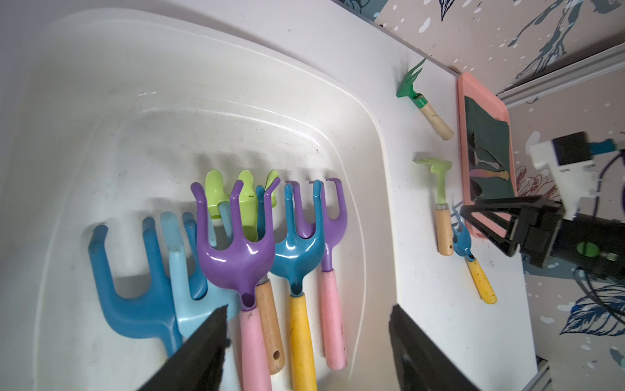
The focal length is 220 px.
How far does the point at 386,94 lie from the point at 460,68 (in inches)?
14.40

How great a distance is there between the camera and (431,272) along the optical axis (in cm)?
38.7

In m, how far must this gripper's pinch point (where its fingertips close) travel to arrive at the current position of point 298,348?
0.157

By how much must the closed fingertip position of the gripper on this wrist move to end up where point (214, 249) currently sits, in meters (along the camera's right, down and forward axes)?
(-0.082, -0.003, 0.094)

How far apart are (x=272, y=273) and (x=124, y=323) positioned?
12.4cm

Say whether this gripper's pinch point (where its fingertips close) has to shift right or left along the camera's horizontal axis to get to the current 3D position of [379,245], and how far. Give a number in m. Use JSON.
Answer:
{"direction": "right", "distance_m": 0.079}

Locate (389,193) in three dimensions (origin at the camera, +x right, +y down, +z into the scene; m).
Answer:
(0.087, 0.003, 0.238)

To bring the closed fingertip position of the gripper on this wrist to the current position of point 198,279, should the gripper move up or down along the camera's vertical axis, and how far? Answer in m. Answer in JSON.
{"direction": "down", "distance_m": 0.020}

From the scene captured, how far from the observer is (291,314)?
0.735 feet

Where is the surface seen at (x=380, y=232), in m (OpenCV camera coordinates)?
(0.079, 0.043, 0.244)

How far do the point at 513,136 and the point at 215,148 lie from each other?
0.885 metres

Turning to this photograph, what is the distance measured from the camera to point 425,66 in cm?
46.9

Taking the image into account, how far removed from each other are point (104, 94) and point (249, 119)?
12.0cm

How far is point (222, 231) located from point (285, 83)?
15.0 cm

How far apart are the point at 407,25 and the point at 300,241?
478 millimetres

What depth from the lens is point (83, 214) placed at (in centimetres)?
16.7

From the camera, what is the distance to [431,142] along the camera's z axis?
44.2 cm

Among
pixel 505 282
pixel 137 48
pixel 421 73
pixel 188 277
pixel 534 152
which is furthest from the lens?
pixel 505 282

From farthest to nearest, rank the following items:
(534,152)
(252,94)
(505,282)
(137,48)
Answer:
(505,282), (534,152), (252,94), (137,48)

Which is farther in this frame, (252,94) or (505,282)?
(505,282)

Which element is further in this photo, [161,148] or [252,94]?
[252,94]

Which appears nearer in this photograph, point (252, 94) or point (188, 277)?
point (188, 277)

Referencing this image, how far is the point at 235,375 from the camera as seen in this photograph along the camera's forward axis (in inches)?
8.01

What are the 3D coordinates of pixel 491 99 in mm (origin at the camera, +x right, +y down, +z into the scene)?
(501, -235, 600)

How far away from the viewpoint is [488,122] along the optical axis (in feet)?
1.867

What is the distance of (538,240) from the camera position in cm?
24.7

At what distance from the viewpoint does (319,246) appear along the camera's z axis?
0.239 metres
